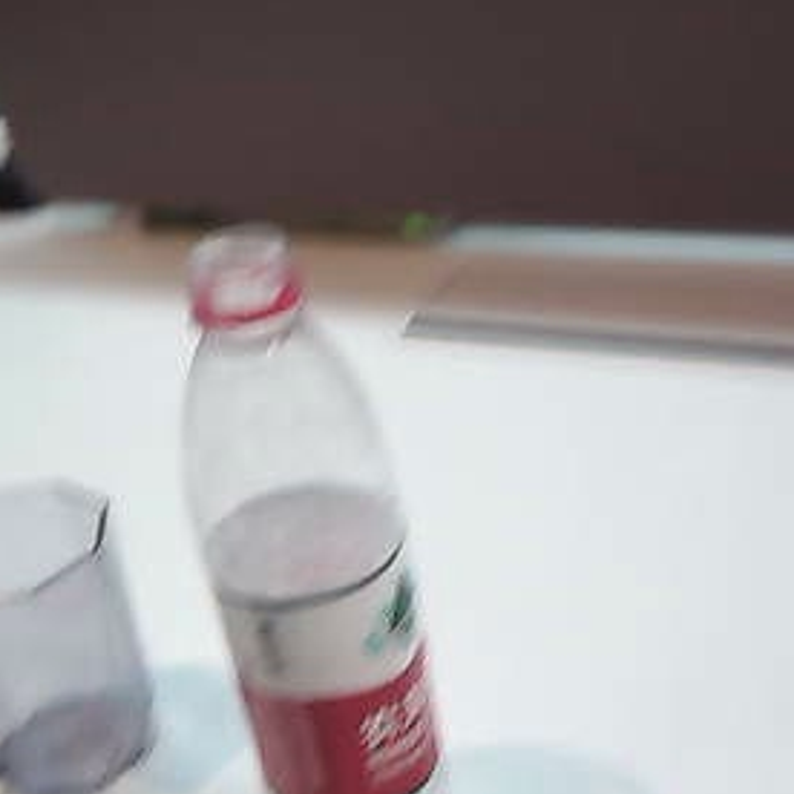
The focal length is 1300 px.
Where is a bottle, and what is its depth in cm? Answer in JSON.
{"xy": [291, 493], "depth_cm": 36.9}
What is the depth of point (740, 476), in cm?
63.5
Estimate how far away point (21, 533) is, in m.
0.51
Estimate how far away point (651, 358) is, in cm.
75.6
